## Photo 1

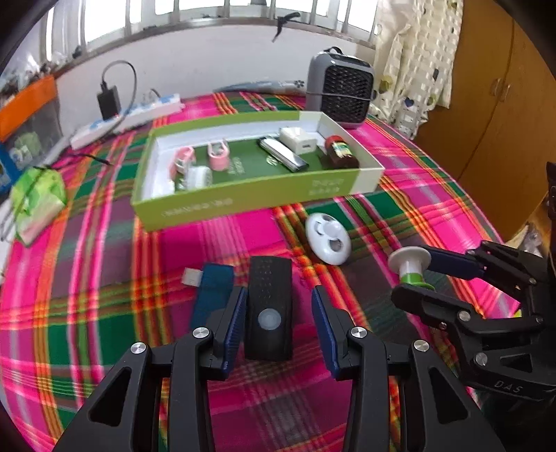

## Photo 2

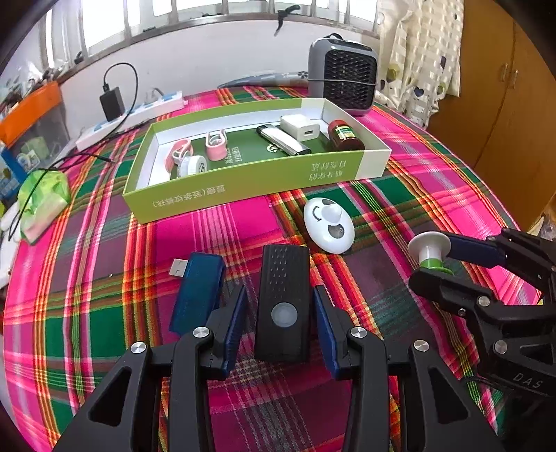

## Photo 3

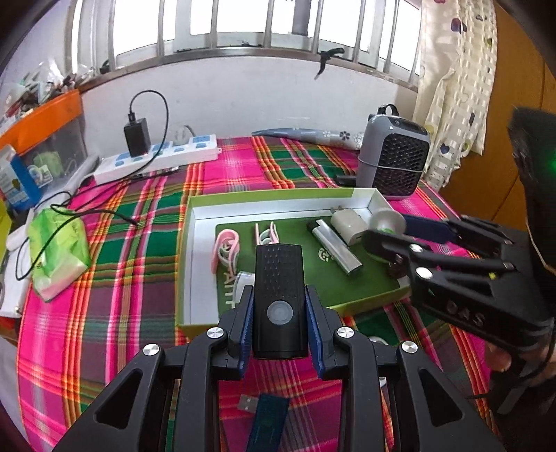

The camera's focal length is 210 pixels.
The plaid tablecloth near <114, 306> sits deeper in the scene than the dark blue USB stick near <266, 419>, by 5 centimeters.
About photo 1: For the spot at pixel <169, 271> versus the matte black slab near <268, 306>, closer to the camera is the matte black slab near <268, 306>.
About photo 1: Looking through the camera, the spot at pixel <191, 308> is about 13 centimeters away.
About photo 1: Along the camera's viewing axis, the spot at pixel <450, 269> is 12 centimeters out.
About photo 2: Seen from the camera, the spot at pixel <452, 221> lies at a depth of 17 centimeters.
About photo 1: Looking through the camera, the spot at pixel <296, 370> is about 11 centimeters away.
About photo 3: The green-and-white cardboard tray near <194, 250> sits 21 centimeters from the camera.
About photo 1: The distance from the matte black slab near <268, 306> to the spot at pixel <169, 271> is 8 centimeters.
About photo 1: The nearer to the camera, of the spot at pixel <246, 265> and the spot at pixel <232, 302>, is the spot at pixel <232, 302>.
